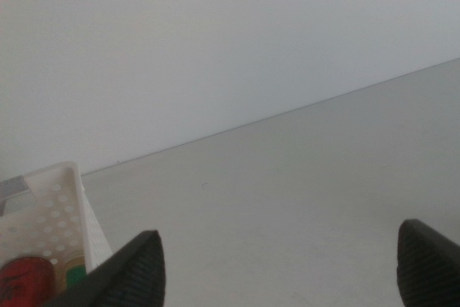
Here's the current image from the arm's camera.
How should I move — left/right, up/down — so the gripper aims at the red can at 27,274? (in inches) Just the number. Use signs: + is right and down.
(-10.6, 7.8)
Moving forward 20 in along where it's aimed, does the hand stay short of the red can at 27,274? Reply YES or NO.
NO.
